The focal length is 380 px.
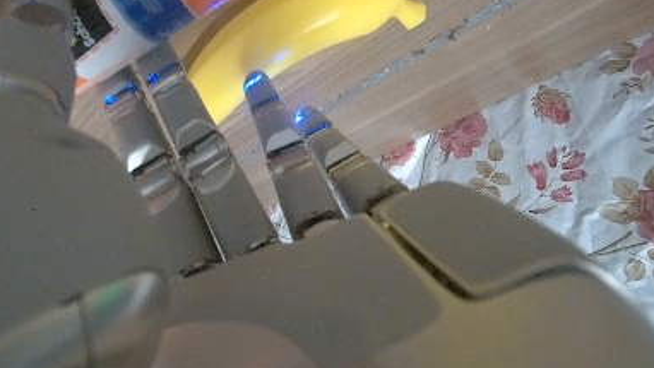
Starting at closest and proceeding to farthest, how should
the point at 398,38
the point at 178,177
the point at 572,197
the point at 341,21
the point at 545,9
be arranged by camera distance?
1. the point at 178,177
2. the point at 341,21
3. the point at 398,38
4. the point at 545,9
5. the point at 572,197

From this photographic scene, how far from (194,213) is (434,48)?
10.34 inches

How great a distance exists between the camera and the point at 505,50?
379mm

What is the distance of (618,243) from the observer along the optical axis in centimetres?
46.4

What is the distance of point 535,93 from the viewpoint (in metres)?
0.518

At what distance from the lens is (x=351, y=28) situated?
0.635 feet

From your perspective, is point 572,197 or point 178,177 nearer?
point 178,177

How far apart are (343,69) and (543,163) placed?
31.4 cm

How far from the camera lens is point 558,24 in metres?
0.363

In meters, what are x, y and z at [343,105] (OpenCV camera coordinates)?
(0.012, -0.068, 0.364)

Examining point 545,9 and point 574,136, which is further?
point 574,136

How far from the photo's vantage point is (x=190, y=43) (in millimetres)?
189

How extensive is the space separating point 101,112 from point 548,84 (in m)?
0.496

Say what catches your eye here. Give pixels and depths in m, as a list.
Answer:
- toy banana (298, 16): 0.175 m

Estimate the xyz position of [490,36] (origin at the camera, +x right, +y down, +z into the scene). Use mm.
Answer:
(127, -110, 337)

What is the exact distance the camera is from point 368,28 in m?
0.201

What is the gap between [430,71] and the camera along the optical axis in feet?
1.188

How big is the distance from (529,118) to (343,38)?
389mm
